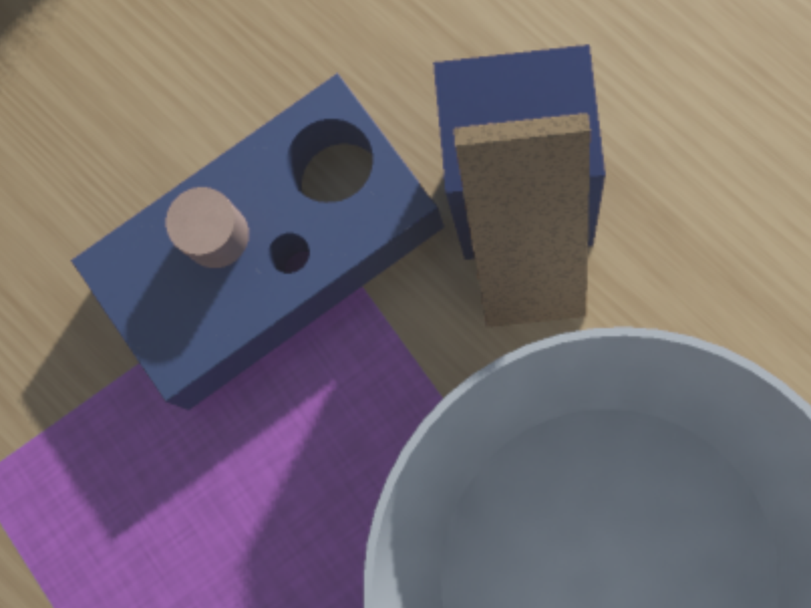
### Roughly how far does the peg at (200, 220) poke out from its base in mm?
28 millimeters

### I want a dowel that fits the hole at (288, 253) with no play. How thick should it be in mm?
20 millimeters

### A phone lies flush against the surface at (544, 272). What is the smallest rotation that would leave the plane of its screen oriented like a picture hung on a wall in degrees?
13°

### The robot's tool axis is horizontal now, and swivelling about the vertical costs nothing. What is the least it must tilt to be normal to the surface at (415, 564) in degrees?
10°

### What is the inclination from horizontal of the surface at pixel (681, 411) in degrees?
79°

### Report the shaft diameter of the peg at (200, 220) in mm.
31 millimeters

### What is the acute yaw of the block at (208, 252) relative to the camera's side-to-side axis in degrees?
35°

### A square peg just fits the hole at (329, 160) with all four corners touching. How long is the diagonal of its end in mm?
42 millimeters

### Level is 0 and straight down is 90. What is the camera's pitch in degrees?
77°

